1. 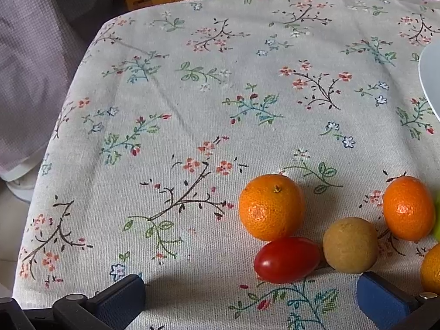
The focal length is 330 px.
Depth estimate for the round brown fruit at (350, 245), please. That's 0.139 meters.
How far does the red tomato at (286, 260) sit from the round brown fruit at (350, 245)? About 0.029 meters, straight-line.
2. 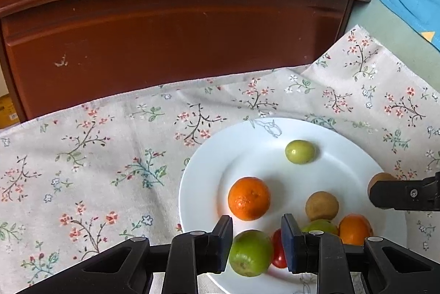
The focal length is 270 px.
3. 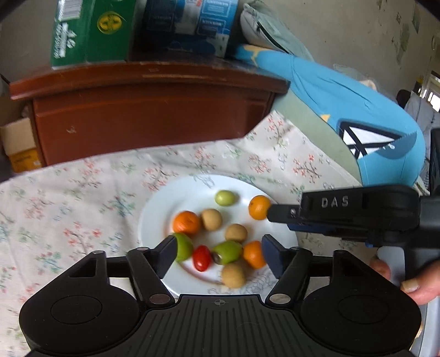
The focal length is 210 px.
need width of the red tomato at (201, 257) 0.021 meters, roughly.
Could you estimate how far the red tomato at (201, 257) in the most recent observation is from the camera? 0.207 meters or so.
